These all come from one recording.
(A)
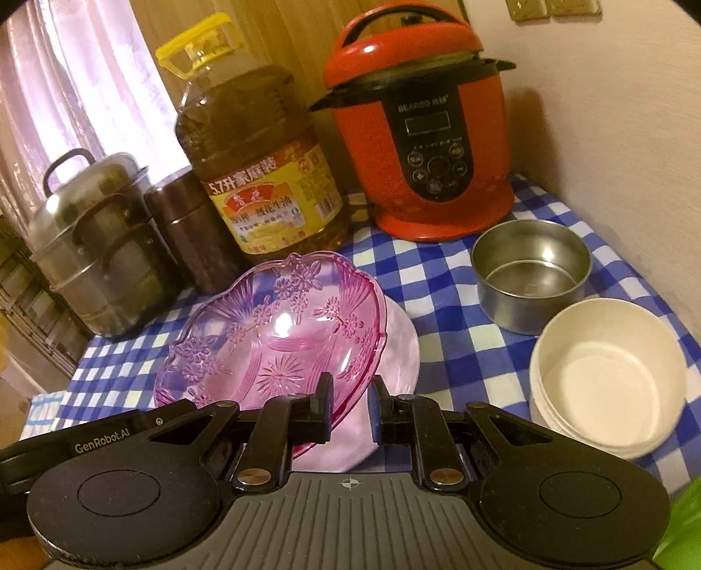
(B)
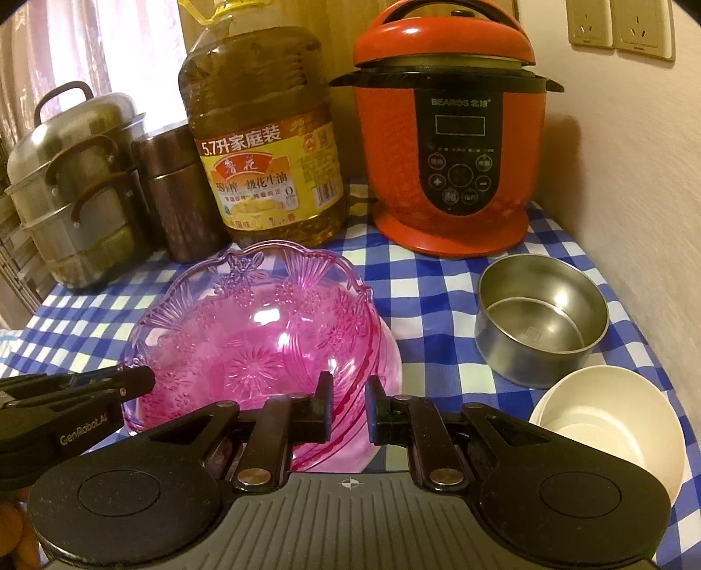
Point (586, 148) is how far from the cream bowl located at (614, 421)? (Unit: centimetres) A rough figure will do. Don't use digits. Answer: thirty-one centimetres
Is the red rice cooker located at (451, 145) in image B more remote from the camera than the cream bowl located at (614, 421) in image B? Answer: yes
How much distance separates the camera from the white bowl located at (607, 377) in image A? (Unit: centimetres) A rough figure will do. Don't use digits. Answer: nineteen centimetres
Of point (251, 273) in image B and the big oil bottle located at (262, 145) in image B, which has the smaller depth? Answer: point (251, 273) in image B
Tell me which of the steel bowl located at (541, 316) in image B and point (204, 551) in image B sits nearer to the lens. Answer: point (204, 551) in image B
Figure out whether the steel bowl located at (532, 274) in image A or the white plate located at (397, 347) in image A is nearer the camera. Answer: the white plate
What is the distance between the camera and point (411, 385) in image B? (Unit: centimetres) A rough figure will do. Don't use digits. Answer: twenty-four centimetres
